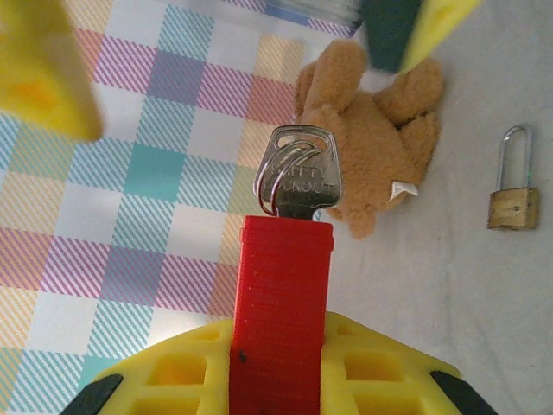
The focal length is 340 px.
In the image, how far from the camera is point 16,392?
1.661 feet

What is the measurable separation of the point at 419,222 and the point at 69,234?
0.517 metres

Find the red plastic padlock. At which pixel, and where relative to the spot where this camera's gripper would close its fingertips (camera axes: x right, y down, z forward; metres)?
(281, 312), offset (0.001, -0.013, -0.021)

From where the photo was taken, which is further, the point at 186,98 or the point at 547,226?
the point at 186,98

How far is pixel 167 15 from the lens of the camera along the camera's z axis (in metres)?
0.618

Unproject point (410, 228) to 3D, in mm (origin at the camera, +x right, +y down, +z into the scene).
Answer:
(140, 20, 340)

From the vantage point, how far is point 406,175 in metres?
0.320

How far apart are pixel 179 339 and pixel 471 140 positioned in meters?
0.291

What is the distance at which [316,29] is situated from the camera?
2.206 feet

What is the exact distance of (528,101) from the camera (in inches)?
9.24

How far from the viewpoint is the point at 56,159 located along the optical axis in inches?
21.69

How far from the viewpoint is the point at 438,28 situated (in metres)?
0.074

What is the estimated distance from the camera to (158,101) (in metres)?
0.595

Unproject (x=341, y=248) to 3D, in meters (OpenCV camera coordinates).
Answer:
(0.102, 0.058, 0.492)

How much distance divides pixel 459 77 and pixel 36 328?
65.4cm

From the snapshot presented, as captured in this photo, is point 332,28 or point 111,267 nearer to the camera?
point 111,267

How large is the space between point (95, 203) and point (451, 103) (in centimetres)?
52.6

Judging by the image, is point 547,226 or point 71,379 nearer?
point 547,226
